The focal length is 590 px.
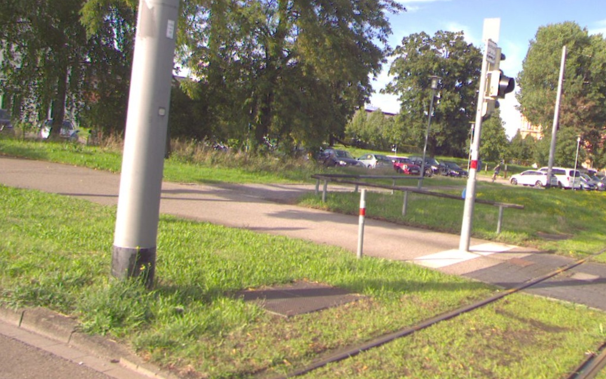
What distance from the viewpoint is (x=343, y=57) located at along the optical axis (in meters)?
27.7

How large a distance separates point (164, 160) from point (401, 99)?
212 feet

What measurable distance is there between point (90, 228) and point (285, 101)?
678 inches

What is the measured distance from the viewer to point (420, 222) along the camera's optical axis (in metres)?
12.4

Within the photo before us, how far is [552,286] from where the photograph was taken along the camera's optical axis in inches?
301

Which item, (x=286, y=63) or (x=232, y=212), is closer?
(x=232, y=212)

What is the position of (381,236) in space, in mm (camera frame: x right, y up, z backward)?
(1405, -794, -10365)

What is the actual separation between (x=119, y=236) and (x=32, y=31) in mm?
19046

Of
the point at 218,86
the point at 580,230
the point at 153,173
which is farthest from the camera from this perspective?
the point at 218,86

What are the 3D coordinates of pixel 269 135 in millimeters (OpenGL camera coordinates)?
(-1410, 2370, -27076)

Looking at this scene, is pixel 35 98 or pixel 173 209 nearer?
pixel 173 209

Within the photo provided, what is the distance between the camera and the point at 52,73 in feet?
80.0

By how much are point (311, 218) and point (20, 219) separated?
5119 millimetres

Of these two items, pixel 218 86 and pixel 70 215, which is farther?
pixel 218 86

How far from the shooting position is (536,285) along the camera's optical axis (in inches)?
302

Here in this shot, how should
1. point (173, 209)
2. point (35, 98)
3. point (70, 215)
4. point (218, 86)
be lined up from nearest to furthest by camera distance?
point (70, 215), point (173, 209), point (35, 98), point (218, 86)

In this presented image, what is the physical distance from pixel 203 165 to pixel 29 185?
759 centimetres

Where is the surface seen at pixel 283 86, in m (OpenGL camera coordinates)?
(-0.75, 4.11, -24.66)

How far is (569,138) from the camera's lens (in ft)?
222

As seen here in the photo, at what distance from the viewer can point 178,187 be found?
47.0ft

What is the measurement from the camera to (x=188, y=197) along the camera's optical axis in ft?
43.1

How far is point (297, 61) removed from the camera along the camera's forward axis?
24119 mm

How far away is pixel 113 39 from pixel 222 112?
257 inches
